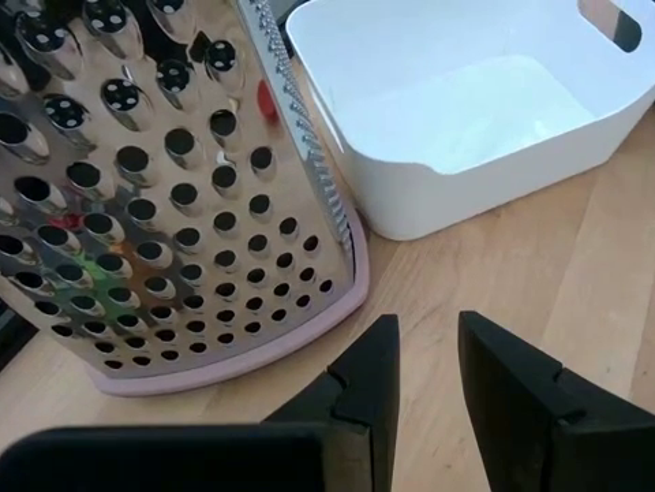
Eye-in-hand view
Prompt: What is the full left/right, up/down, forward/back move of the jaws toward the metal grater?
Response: left by 8.0cm, up by 1.9cm and forward by 2.9cm

